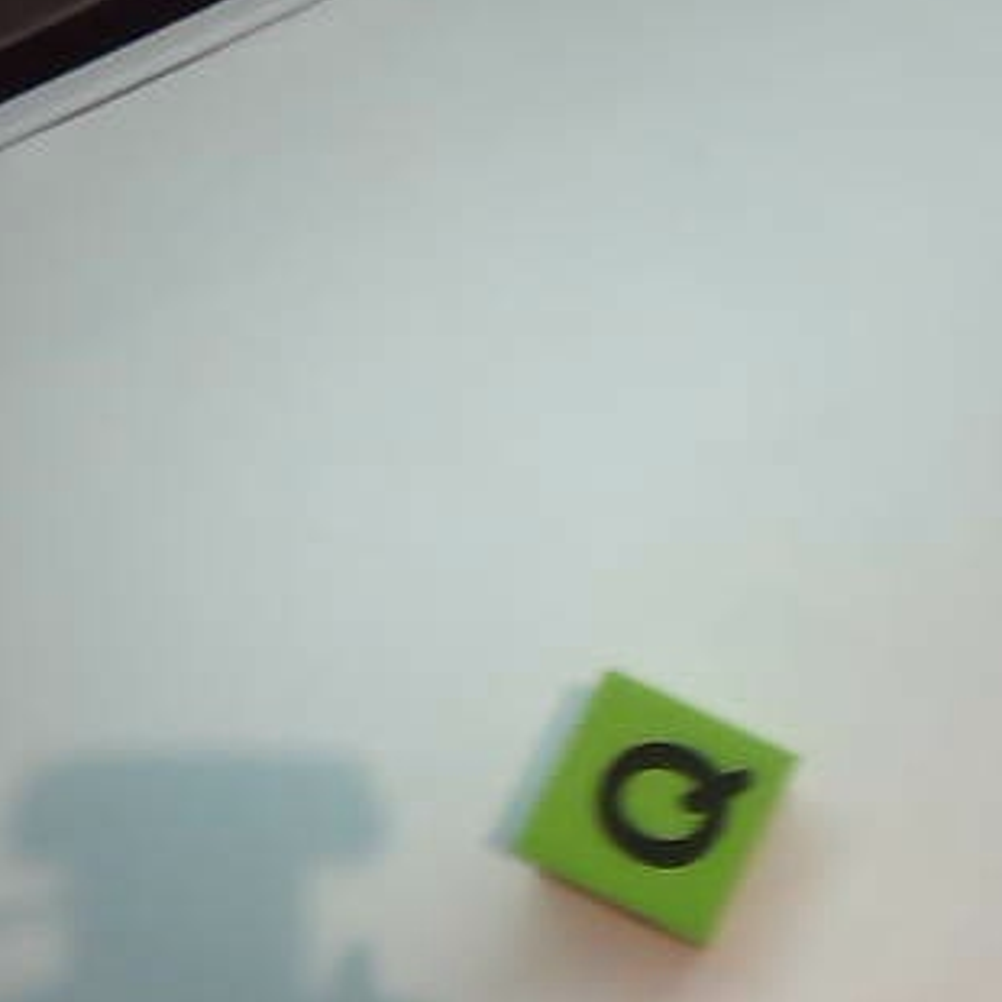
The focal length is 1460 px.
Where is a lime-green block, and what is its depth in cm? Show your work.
Location: (660, 796)
Edges: (607, 901), (701, 713)
Size in the image = √((701 - 607)² + (901 - 713)²) = 210 px
Actual size ≈ 5.0 cm
Distance = focal length × actual size / size in the image = 1460 × 5.0 / 210 = 34.8 cm
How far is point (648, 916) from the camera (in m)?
0.34
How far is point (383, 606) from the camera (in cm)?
41.0
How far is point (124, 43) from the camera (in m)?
0.45
